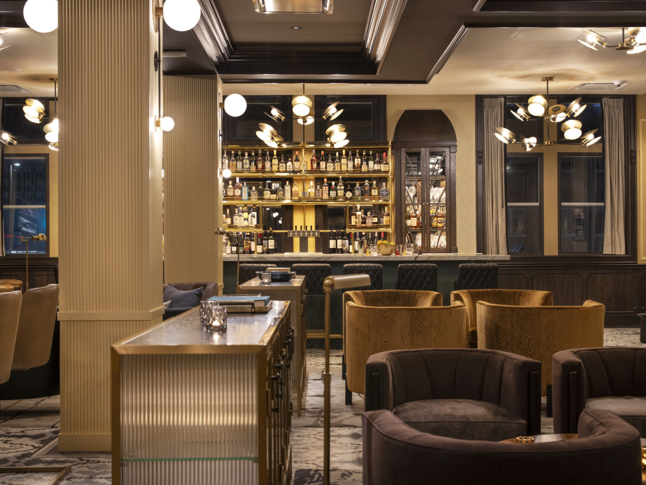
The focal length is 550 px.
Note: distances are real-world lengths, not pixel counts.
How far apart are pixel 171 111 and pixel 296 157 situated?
2795 millimetres

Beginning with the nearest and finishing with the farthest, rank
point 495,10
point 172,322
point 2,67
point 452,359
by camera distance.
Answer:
point 172,322 < point 452,359 < point 495,10 < point 2,67

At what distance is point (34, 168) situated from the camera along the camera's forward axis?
904 centimetres

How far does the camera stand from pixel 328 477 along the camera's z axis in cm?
195

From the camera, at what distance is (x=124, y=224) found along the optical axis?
346cm

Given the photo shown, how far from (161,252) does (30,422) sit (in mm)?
1666

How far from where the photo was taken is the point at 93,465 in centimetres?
319

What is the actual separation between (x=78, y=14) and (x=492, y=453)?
11.4 ft

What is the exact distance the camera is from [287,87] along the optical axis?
8453mm

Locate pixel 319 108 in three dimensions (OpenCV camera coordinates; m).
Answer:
(-0.06, -2.17, 8.91)

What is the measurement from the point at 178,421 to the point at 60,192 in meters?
2.23

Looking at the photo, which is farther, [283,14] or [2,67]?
[2,67]

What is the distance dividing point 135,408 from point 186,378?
0.60 ft

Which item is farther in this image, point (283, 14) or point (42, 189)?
point (42, 189)

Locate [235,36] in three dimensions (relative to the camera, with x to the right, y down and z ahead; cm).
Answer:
(-97, -230, 617)

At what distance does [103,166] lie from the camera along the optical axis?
3.48 metres

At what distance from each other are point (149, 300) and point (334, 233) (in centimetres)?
559

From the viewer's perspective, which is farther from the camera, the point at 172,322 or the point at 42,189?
the point at 42,189

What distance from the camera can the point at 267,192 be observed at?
346 inches

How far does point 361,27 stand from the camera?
19.4ft

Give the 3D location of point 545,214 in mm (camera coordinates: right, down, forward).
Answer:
(3677, -464, 9056)

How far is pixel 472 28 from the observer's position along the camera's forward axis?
5540 millimetres

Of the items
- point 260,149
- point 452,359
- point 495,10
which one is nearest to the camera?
point 452,359
